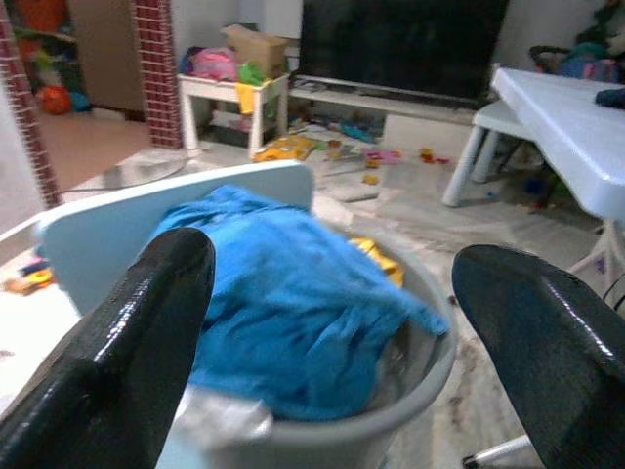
- viewer distance to pixel [489, 405]: 38.8 in
- viewer distance to pixel [199, 255]: 3.5 in
- viewer distance to pixel [267, 293]: 12.2 in
